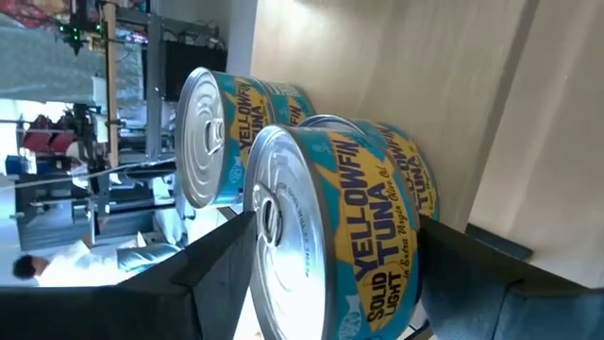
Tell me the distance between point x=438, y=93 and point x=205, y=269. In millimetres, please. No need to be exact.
116 mm
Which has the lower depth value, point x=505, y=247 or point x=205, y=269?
point x=205, y=269
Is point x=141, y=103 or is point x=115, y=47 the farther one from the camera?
point x=141, y=103
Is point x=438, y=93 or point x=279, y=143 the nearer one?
point x=279, y=143
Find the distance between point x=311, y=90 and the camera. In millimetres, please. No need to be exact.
198 mm
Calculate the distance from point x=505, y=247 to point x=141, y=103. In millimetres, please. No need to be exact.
3332 mm
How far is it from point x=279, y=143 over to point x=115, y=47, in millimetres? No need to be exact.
3016 mm
